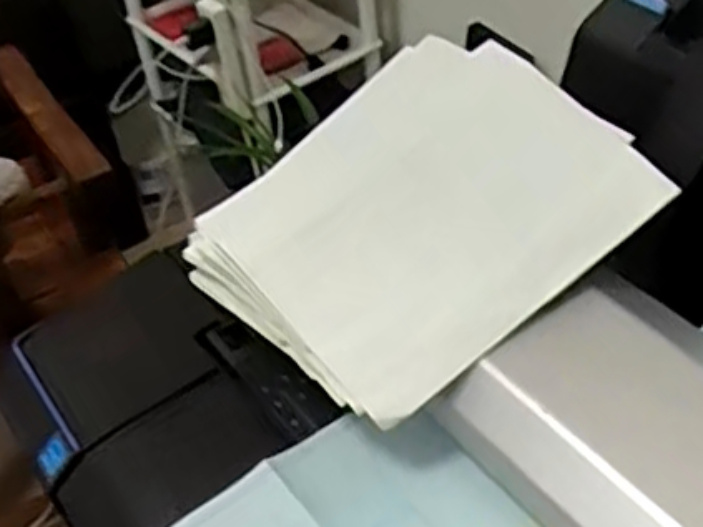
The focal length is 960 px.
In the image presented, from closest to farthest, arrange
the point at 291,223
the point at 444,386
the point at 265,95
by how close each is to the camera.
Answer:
1. the point at 444,386
2. the point at 291,223
3. the point at 265,95

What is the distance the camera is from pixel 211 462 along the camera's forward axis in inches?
31.53

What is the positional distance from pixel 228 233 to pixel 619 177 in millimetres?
317

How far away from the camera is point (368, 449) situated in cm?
74.8

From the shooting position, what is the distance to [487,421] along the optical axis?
2.325ft

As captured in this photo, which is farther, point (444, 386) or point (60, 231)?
point (60, 231)

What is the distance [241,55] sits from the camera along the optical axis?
1.47 m

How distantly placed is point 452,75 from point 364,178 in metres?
0.12

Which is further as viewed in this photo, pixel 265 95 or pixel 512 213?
pixel 265 95

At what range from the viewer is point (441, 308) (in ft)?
2.38

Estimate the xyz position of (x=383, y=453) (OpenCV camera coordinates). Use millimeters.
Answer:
(24, 146, 742)

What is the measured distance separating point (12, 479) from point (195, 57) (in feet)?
3.50

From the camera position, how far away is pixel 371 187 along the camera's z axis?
31.12 inches

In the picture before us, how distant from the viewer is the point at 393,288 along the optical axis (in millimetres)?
742

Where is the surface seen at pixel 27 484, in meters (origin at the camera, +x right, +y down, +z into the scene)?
(-0.664, 0.453, 1.978)

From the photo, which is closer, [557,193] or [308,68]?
[557,193]

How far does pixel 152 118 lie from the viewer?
72.59 inches

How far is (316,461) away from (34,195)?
2.581ft

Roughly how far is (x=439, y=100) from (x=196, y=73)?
0.74 m

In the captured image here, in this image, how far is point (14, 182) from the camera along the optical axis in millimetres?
1365

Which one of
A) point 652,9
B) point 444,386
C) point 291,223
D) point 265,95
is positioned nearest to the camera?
point 444,386

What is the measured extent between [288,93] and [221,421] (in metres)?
0.81

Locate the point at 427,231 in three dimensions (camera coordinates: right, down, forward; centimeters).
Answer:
(6.0, -2.5, 76.3)
